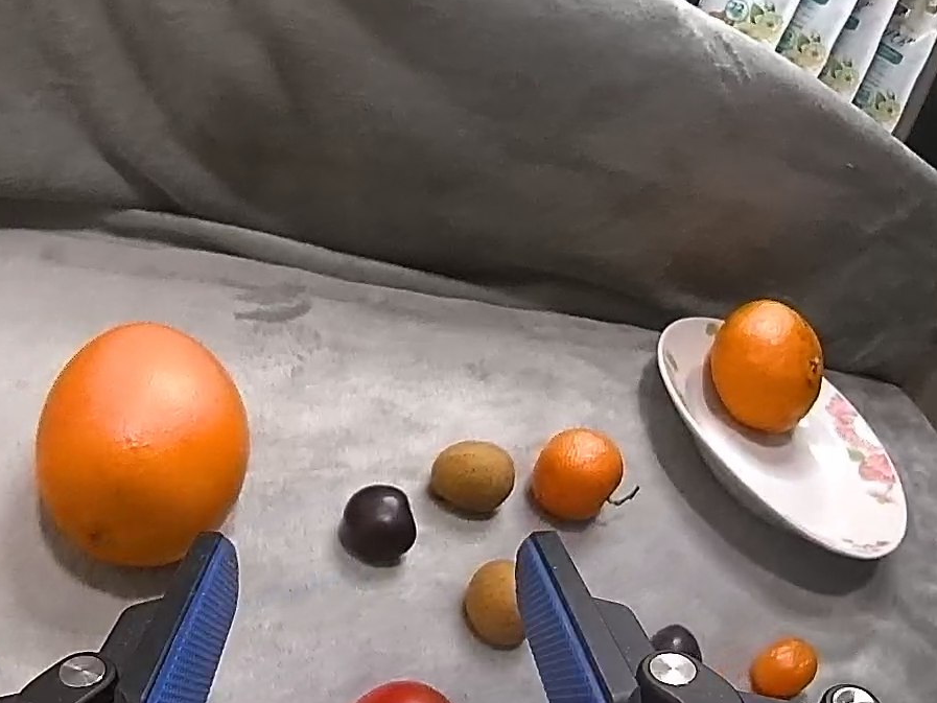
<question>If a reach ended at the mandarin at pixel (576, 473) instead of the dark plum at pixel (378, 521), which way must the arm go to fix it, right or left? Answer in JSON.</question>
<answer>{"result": "left"}</answer>
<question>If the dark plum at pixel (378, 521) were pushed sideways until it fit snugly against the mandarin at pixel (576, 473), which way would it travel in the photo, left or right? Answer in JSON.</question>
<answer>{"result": "right"}</answer>
